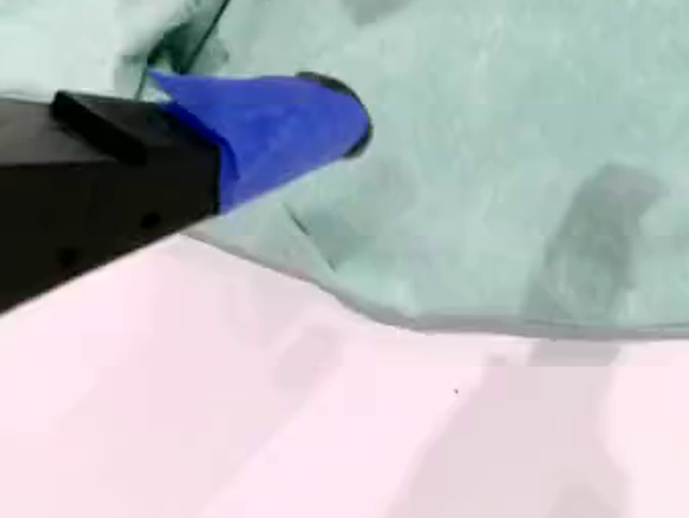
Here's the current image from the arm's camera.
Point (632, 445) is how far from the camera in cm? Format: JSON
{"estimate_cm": 15.3}

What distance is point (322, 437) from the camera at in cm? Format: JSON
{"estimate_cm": 19.6}

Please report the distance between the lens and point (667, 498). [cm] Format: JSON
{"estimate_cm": 14.7}

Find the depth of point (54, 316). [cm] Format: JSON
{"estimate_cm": 26.4}

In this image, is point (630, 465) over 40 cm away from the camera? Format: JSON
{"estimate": false}

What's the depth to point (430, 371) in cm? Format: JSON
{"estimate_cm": 18.3}

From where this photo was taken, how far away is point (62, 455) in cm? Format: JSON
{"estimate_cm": 24.6}

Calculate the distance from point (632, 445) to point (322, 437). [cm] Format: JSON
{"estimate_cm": 6.9}

